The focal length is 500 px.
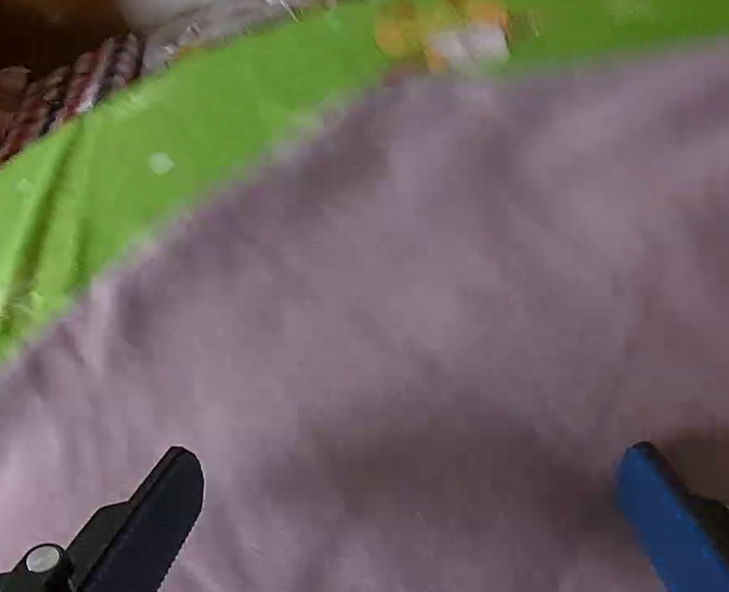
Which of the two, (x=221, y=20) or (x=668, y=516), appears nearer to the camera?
(x=668, y=516)

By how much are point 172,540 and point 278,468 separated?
28mm

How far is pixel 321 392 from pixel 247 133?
0.488 ft

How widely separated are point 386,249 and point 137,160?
0.542 feet

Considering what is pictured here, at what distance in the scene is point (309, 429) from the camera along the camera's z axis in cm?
10.5

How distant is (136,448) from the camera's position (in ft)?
0.36

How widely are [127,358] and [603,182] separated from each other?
14.6 centimetres

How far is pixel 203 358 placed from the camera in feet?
0.40

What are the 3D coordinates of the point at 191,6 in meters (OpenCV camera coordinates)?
(-0.497, -0.801, 1.184)

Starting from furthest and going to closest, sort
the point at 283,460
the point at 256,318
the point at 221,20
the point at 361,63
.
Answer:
the point at 221,20 > the point at 361,63 > the point at 256,318 > the point at 283,460

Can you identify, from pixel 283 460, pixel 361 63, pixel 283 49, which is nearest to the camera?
pixel 283 460

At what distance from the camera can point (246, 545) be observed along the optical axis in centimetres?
9.2

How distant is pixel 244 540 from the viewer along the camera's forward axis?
0.09 meters

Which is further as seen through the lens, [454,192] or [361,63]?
[361,63]

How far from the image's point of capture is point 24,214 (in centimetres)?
23.0

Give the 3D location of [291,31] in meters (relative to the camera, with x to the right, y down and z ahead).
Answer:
(-0.051, -0.172, 0.296)

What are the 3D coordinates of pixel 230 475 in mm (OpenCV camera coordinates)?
(-30, 38, 102)

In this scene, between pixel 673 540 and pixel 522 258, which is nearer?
pixel 673 540

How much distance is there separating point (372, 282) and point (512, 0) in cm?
24.7

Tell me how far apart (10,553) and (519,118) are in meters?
0.20

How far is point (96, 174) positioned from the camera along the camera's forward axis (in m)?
0.23

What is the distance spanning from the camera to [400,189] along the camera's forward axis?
14.2 centimetres

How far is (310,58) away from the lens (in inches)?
10.10
